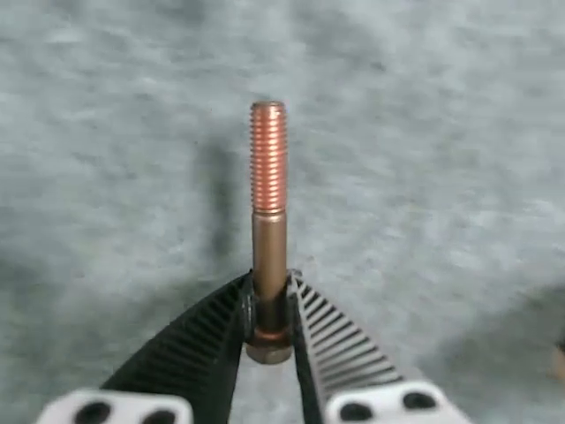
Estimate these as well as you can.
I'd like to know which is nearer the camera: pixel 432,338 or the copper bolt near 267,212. The copper bolt near 267,212, by the look of it.
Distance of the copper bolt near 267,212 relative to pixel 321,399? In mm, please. Somewhere around 49 millimeters.
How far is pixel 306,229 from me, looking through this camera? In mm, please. It's about 141 millimeters away.
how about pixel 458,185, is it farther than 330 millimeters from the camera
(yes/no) no
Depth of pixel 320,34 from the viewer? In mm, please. It's about 115 millimeters away.
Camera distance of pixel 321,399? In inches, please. It's about 2.9 inches away.
